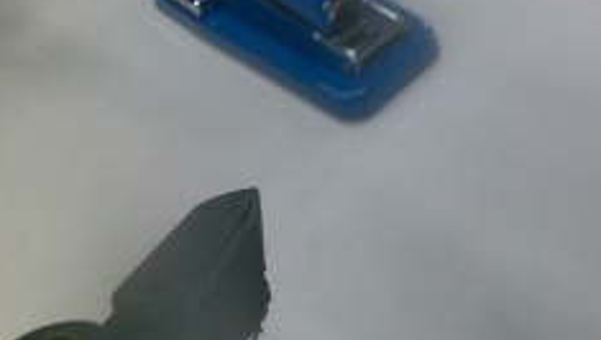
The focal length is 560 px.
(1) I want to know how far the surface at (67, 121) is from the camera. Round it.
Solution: 9 in
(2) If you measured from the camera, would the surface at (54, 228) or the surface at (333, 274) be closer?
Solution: The surface at (333, 274)
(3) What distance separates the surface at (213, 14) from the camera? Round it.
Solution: 9 in
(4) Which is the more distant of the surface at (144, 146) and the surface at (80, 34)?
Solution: The surface at (80, 34)
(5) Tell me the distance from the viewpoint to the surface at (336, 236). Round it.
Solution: 7 in
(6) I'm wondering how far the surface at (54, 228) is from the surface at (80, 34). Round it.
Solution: 4 in
